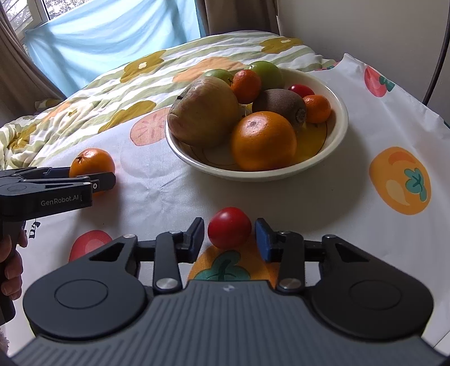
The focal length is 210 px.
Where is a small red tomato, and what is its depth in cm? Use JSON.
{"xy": [229, 225], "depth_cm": 13.2}
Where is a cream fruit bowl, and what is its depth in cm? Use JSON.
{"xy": [252, 175], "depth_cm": 15.6}
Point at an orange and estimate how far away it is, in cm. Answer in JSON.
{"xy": [89, 160], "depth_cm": 19.5}
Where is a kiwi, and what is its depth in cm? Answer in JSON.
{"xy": [281, 104], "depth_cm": 19.2}
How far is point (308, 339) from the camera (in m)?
0.034
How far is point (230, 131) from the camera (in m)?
0.198
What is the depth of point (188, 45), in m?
0.985
